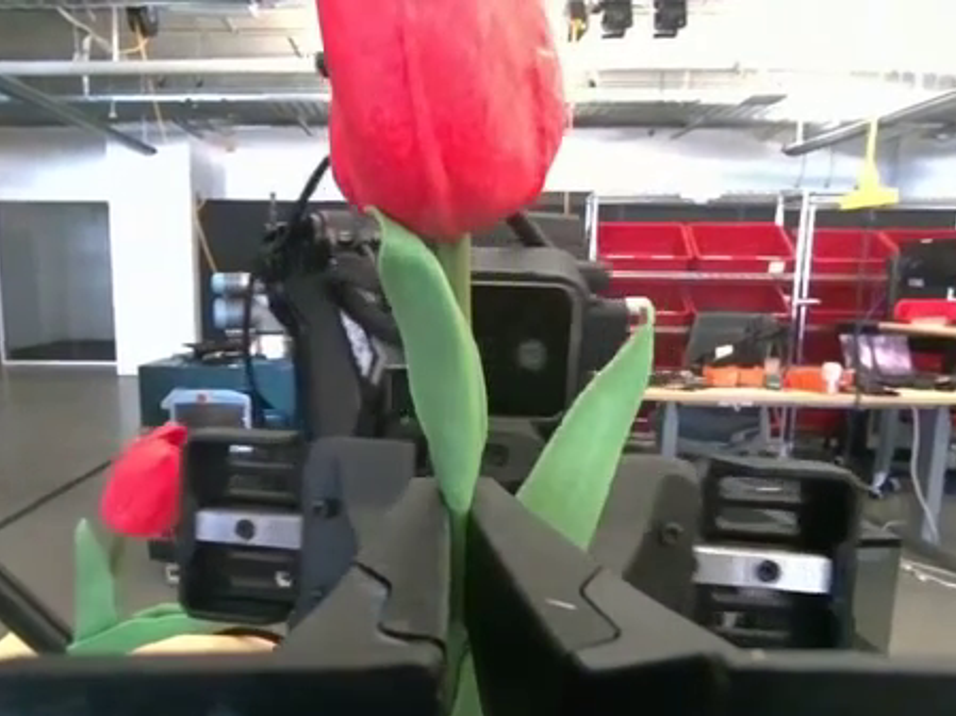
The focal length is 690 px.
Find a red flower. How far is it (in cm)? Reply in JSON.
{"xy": [139, 508], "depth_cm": 24.7}
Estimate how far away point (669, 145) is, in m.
4.660
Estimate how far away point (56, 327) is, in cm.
508.9
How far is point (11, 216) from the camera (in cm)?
499.3
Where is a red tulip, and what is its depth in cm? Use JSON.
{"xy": [450, 116], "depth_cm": 8.5}
